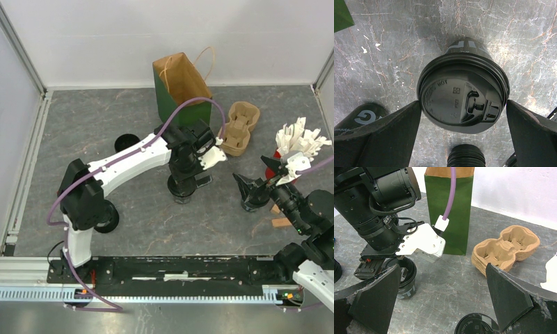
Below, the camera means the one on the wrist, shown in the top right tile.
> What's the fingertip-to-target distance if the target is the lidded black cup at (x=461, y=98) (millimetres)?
13 mm
